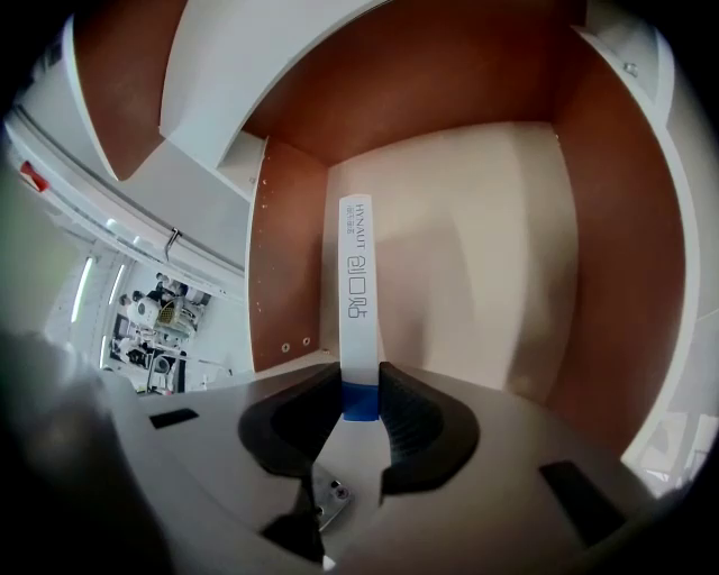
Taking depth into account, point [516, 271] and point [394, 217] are 11.9 cm apart.
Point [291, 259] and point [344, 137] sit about 15.6 cm from each other.
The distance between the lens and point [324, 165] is 20.4 cm.
